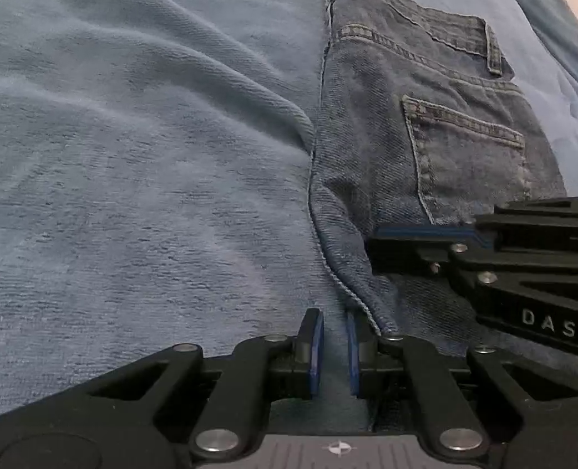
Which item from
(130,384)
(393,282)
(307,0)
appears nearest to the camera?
(130,384)

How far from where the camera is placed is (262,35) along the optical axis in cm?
20.7

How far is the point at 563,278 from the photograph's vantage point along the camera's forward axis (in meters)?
0.12

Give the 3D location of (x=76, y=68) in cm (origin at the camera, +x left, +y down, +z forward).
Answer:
(9.1, -6.7, 14.8)

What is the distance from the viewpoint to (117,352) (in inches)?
4.71

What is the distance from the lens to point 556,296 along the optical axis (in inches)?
4.49

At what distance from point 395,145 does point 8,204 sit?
18.5cm

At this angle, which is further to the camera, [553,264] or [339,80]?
[339,80]

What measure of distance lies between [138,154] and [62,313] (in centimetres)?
6.8

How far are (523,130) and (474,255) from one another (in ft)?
0.63

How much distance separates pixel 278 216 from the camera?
172mm

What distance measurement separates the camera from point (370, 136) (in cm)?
20.8

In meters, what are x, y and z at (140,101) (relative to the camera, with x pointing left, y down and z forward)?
(0.063, -0.054, 0.159)

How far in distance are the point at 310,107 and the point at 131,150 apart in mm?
96

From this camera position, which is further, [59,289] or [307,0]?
[307,0]

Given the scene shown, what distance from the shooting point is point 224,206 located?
16.2 cm

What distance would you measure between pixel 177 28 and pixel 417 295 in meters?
0.17

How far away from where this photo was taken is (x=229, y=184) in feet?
0.55

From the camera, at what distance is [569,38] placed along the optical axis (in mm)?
741

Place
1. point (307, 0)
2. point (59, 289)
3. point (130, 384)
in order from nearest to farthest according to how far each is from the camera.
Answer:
point (130, 384), point (59, 289), point (307, 0)

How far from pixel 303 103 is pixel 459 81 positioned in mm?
135

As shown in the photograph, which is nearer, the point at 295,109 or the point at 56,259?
the point at 56,259

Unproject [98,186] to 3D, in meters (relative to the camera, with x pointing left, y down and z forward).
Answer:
(0.069, -0.016, 0.139)
